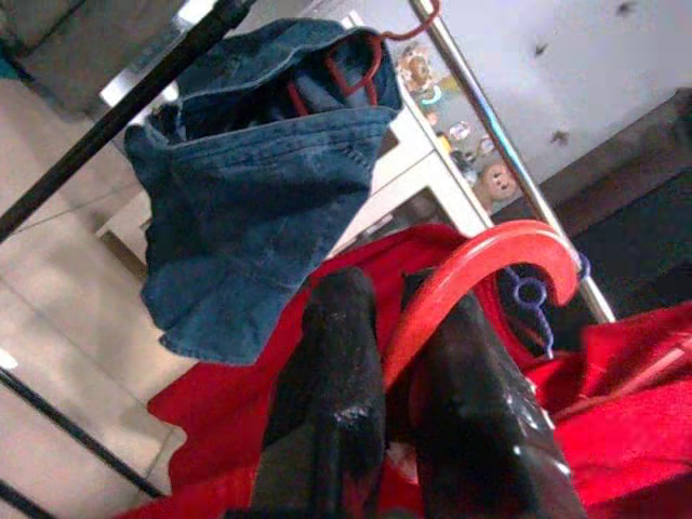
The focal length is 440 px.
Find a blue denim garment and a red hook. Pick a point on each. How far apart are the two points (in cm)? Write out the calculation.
Blue denim garment: at (255, 188), depth ≈ 45.1 cm
Red hook: at (532, 242), depth ≈ 7.1 cm
Difference across the image ≈ 14.6 cm
Depth difference = 45.1 - 7.1 = 38.0 cm
Distance = √(difference across the image² + depth difference²) = √(14.6² + 38.0²) = 40.7 cm
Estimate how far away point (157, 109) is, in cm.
44.9
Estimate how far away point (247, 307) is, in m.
0.506
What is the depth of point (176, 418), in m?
0.803
